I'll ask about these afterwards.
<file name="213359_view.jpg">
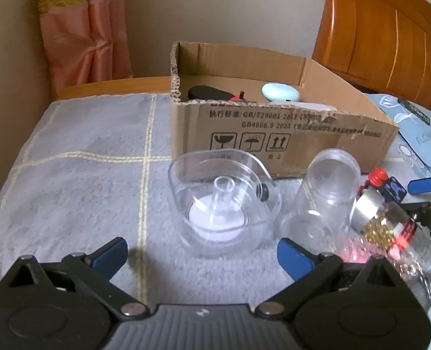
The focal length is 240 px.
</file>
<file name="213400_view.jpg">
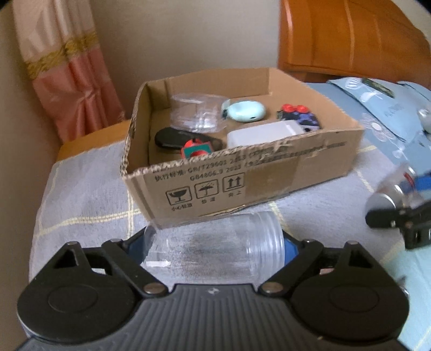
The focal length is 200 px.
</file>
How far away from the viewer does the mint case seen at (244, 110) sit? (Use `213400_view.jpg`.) Around 11.1 in.
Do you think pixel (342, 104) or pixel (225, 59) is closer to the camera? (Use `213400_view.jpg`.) Pixel (342, 104) is closer.
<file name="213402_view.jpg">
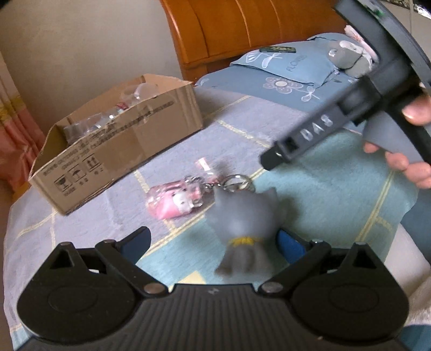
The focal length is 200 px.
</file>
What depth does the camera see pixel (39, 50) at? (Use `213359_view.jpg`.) It's 16.7 in away.
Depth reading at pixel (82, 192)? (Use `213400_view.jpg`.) Roughly 8.8 in.
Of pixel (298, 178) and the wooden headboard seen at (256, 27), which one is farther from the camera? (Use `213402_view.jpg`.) That's the wooden headboard seen at (256, 27).
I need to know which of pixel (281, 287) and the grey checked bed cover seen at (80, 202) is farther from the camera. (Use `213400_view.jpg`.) The grey checked bed cover seen at (80, 202) is the more distant one.
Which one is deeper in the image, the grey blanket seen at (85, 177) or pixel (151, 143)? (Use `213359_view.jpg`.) The more distant is pixel (151, 143).
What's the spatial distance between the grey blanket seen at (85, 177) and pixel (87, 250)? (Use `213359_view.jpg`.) Roughly 2.9 in in a straight line.
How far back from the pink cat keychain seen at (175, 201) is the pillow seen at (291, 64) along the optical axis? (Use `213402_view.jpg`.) By about 17.4 in.
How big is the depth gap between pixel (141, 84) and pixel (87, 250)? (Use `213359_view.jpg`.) Pixel (141, 84) is farther by 8.2 in.
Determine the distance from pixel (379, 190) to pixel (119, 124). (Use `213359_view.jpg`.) I'd say 11.6 in.
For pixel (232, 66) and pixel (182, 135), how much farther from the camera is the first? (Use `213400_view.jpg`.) Looks like 21.3 in.
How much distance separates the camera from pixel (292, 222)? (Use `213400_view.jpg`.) Roughly 7.5 in from the viewpoint.
